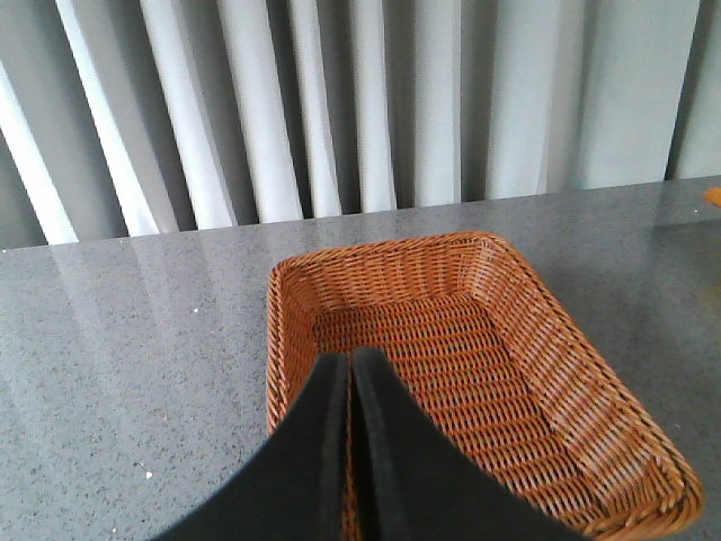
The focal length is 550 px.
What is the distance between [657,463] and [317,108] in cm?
55.1

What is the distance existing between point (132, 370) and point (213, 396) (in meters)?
0.097

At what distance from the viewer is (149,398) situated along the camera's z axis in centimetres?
49.6

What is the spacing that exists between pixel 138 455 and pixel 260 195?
42.7 cm

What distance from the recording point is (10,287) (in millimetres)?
680

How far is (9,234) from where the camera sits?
792mm

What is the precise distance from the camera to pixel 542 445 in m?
0.406

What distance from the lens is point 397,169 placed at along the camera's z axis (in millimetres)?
798

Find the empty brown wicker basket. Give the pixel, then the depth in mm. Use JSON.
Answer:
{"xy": [587, 384], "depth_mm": 401}

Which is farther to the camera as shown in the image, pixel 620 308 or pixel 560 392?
pixel 620 308

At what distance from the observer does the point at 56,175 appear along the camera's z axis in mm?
723

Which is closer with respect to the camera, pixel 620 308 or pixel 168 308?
pixel 620 308

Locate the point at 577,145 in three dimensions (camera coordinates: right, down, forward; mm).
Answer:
(307, -141, 787)

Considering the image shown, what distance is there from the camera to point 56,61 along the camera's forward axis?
2.243 feet

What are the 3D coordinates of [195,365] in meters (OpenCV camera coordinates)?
(-0.158, 0.115, 0.530)

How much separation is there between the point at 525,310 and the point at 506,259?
6.6cm

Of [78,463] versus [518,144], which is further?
[518,144]

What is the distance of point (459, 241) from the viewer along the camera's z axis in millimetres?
572
